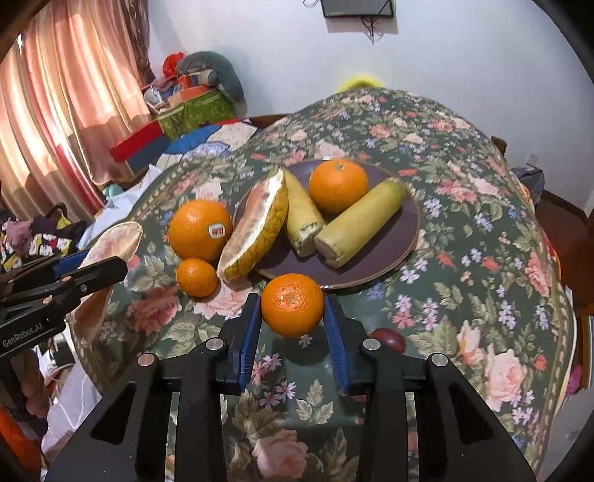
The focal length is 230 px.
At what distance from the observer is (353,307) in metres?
0.167

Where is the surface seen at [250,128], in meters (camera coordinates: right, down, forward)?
(-0.182, -0.534, 0.937)

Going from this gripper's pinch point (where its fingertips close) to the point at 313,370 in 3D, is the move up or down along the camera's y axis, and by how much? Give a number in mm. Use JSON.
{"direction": "down", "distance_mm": 48}

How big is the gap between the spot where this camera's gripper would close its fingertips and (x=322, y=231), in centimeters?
7.7

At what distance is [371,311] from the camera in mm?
161

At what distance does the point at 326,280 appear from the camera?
17.9cm

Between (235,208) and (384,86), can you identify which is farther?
(384,86)

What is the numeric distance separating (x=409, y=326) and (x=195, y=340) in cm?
16.5

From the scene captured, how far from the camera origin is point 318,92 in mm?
1268

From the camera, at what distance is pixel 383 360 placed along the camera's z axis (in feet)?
0.217

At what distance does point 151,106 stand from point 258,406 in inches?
77.69

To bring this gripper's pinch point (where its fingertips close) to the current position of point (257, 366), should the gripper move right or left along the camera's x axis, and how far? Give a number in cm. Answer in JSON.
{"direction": "left", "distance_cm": 2.4}

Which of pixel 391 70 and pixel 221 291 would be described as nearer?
pixel 221 291

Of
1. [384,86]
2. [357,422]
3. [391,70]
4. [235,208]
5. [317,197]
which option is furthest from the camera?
[384,86]

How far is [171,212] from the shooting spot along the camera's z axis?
0.279m

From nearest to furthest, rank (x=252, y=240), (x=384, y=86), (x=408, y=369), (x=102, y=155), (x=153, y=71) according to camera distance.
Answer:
1. (x=408, y=369)
2. (x=252, y=240)
3. (x=384, y=86)
4. (x=102, y=155)
5. (x=153, y=71)

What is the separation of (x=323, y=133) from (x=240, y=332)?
1.422 ft

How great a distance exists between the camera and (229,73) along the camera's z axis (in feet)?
4.119

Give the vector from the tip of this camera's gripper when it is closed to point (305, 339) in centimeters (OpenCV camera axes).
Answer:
(1.0, 3.1, 2.7)

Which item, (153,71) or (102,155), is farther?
(153,71)

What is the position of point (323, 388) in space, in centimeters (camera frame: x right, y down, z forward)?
(2.2, 9.4, 12.8)

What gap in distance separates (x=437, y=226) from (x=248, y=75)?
1.724 metres

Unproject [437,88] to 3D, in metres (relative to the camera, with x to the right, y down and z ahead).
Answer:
(0.862, -0.925, 0.901)

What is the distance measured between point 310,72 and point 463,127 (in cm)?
119.3

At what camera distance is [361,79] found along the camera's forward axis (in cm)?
108.8

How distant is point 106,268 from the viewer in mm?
119

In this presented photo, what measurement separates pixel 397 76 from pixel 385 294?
1.427 meters
